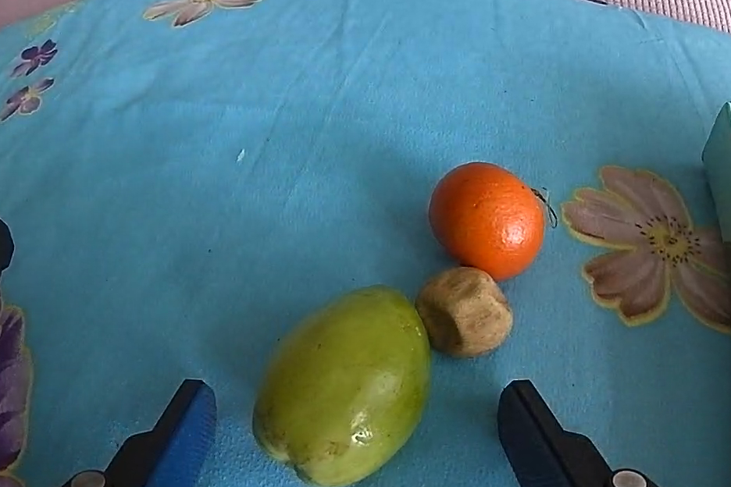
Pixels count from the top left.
If this photo were printed and then turned round through a half circle, which side would the orange at (486, 220) be on, left or right? Answer: left
Sliding the small brown fruit at (465, 312) toward the green mango at (344, 390)? Push it left or right, as the camera sees it? Answer: left
Sweeping across the image from its left edge, which of the orange at (486, 220) or the green mango at (344, 390) would the gripper draw level with first? Answer: the green mango
